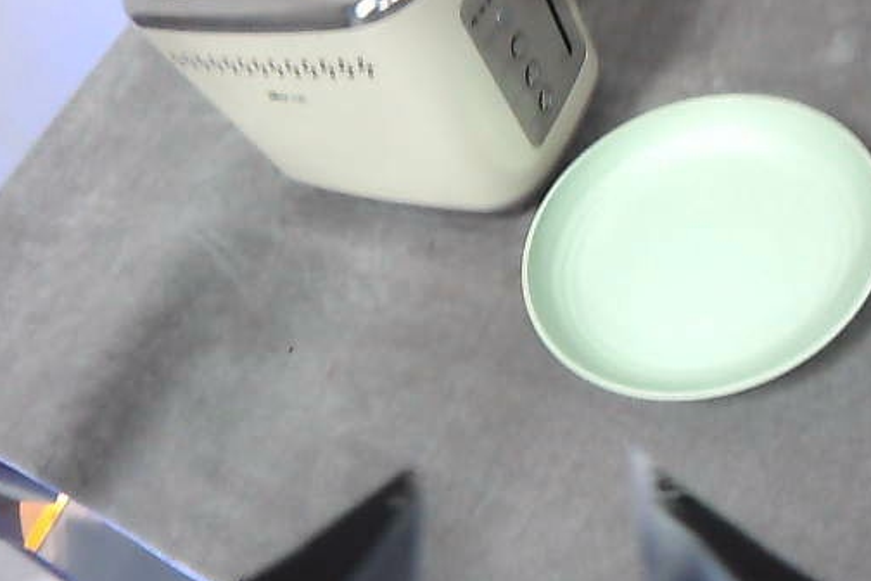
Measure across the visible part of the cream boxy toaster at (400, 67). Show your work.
Physical span ≈ 26.3 cm
Opposite edges: (177, 67), (597, 67)
Span in the image = 597 - 177 = 420 px
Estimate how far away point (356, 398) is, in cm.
49.3
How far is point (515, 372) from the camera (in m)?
0.457
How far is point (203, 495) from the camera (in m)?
0.503
